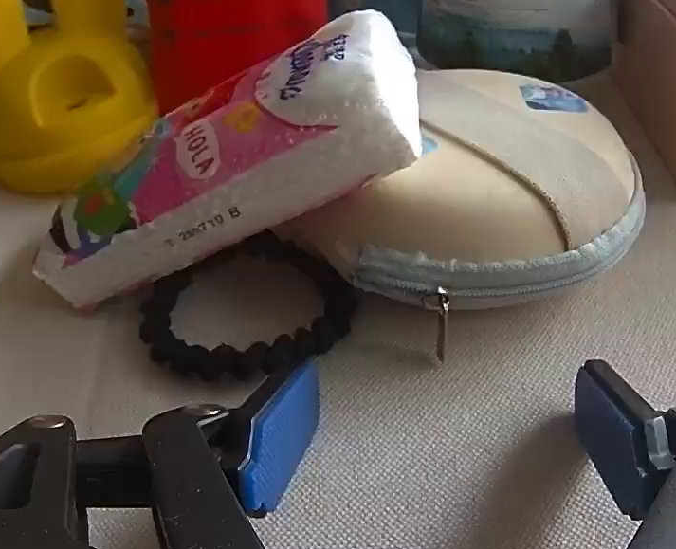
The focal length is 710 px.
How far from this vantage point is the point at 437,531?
0.461 feet

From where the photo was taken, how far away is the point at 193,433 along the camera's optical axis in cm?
9.5

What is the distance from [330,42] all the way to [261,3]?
0.266ft

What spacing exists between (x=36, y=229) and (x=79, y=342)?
0.064m

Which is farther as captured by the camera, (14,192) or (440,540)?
(14,192)

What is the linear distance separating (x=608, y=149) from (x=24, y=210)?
0.200 metres

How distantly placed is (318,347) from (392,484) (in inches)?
1.70

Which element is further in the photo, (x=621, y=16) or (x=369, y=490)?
(x=621, y=16)

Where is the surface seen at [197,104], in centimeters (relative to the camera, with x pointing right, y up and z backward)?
(-3.8, 4.4, -18.4)

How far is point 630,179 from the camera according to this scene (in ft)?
0.580

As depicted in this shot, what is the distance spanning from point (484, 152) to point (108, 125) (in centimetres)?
14.1

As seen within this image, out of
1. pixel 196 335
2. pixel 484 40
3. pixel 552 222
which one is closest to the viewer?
pixel 552 222

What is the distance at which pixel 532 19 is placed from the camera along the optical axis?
23.6 cm

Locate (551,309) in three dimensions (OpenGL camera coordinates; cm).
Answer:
(5.7, -1.0, -18.6)

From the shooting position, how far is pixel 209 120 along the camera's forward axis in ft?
0.559

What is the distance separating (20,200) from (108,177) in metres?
0.090

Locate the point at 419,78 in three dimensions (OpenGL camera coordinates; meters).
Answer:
(0.024, 0.060, -0.212)

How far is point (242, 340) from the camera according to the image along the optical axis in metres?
0.187

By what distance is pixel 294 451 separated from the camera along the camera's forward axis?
0.128 m

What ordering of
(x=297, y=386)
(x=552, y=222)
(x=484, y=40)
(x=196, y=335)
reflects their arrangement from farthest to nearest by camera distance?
1. (x=484, y=40)
2. (x=196, y=335)
3. (x=552, y=222)
4. (x=297, y=386)

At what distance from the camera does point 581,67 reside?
24.7cm

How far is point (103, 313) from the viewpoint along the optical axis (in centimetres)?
20.0

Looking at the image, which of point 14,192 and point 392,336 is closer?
point 392,336
